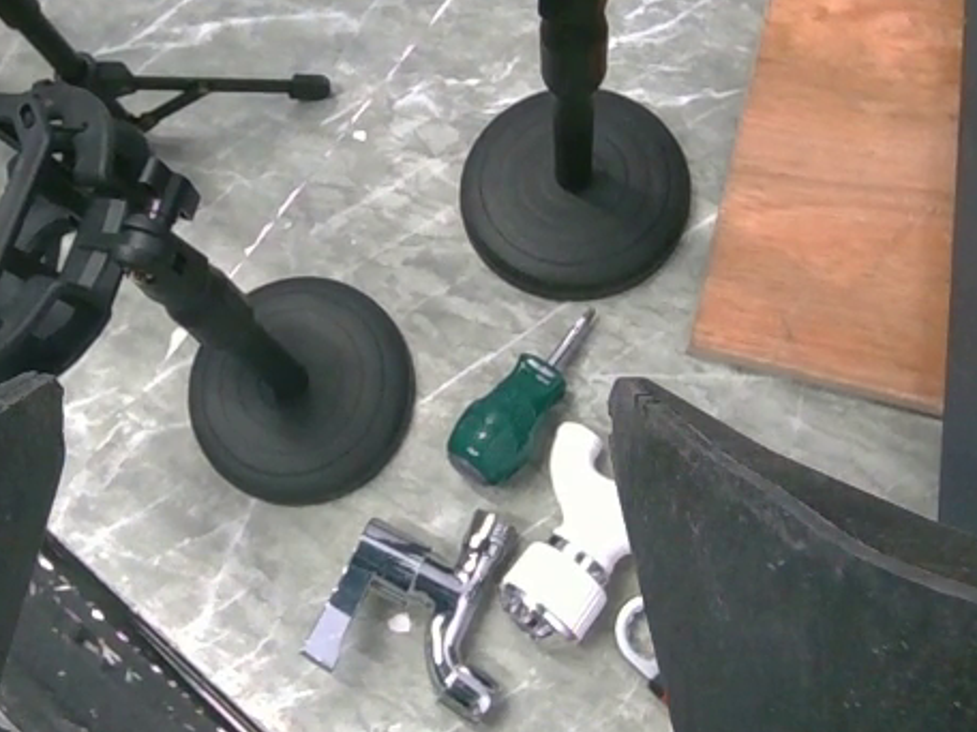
Cropping in from just one edge, from which edge, top or bottom, would the chrome tap at (x=397, y=568) survive longer than the screwdriver at (x=498, y=424)?

top

Gripper's leading side when heading for the screwdriver at (x=498, y=424), camera view: right or left?

right

Trimming the image from the bottom edge upward, which of the chrome tap at (x=397, y=568) or the screwdriver at (x=498, y=424) stays visible longer?

the screwdriver

